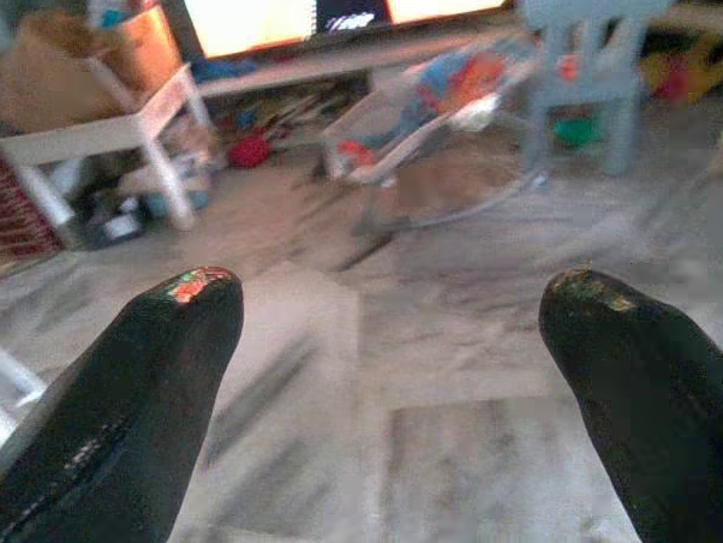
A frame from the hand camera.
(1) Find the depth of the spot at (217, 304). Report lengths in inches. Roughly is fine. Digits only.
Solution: 3
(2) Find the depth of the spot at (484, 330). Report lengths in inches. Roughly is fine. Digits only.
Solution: 41
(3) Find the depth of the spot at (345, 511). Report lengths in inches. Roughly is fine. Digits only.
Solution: 32
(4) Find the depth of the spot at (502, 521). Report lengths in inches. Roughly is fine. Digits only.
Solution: 30
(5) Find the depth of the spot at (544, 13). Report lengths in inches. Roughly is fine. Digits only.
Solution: 46
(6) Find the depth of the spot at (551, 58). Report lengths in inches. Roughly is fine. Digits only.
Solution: 49
